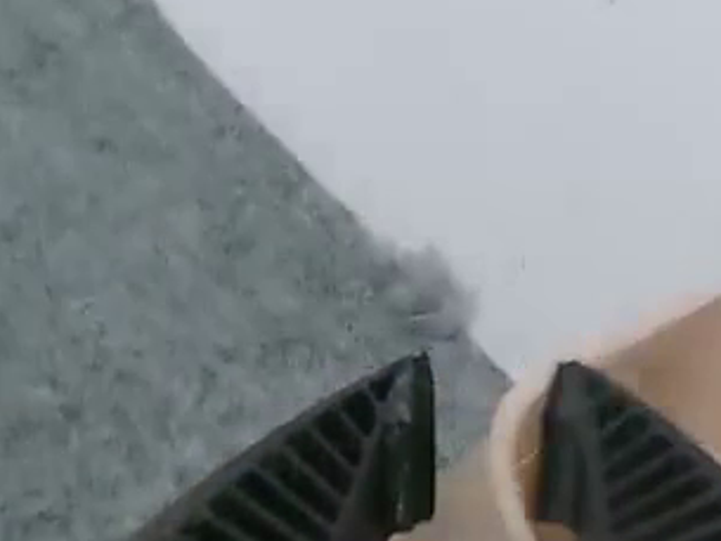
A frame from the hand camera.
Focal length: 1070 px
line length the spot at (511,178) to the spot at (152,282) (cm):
10.3
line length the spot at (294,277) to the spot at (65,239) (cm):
6.4
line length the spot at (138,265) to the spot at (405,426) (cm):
19.5
